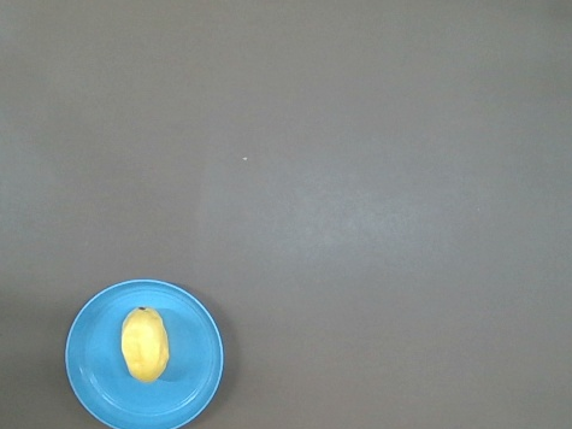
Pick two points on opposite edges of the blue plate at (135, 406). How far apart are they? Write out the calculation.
Physical size ≈ 19.8 cm
Edge pixels: (65, 357), (223, 357)
Apparent size = 223 - 65 = 158 px
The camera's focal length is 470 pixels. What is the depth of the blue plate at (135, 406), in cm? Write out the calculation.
Depth = focal length * physical size / apparent size = 470 * 19.8 / 158 = 58.9 cm
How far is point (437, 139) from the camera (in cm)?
60.5
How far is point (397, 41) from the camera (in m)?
0.598
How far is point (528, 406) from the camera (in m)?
0.627
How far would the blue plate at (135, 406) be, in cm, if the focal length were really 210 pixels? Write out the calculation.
Depth = focal length * physical size / apparent size = 210 * 19.8 / 158 = 26.3 cm
